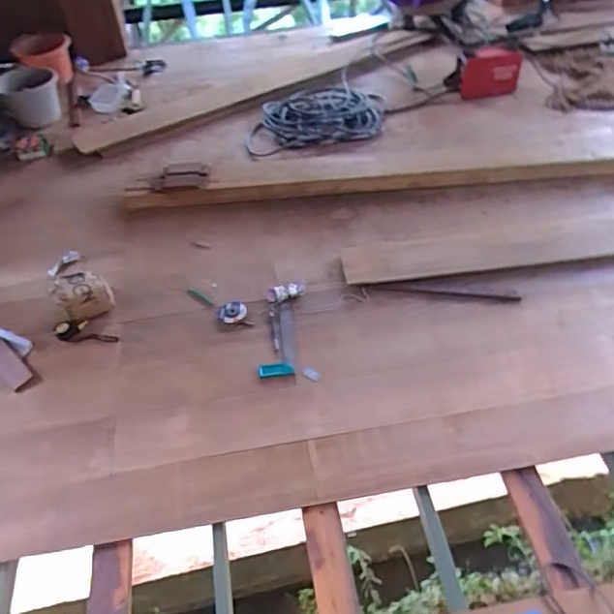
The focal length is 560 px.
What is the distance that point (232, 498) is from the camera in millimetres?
1301

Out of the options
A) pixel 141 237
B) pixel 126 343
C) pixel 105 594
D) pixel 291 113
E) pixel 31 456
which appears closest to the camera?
pixel 105 594

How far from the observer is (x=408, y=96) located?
2.42 meters

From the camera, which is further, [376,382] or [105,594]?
[376,382]

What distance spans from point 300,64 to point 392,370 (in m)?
1.50

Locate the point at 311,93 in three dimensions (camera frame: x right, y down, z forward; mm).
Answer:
(19, -907, 2386)

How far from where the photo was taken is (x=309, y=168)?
6.305ft

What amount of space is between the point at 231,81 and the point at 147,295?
3.578 feet

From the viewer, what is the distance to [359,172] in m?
1.95

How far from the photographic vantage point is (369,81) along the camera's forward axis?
240.7cm

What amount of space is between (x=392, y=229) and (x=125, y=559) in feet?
3.98

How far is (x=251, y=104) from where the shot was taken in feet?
7.59

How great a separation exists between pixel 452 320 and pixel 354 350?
0.30 metres

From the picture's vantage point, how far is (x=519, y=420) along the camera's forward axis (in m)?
1.40

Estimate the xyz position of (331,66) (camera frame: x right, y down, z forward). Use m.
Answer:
(0.106, -1.035, 2.416)

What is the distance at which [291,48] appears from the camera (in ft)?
8.75

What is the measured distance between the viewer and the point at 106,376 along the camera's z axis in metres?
1.50

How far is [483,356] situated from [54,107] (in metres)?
1.79

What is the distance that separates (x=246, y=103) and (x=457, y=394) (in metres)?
1.52

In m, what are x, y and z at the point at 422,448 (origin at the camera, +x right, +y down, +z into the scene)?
(0.282, 0.346, 1.368)

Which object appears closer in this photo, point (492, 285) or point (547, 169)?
point (492, 285)

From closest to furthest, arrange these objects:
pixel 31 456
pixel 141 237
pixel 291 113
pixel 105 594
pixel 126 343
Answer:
pixel 105 594, pixel 31 456, pixel 126 343, pixel 141 237, pixel 291 113
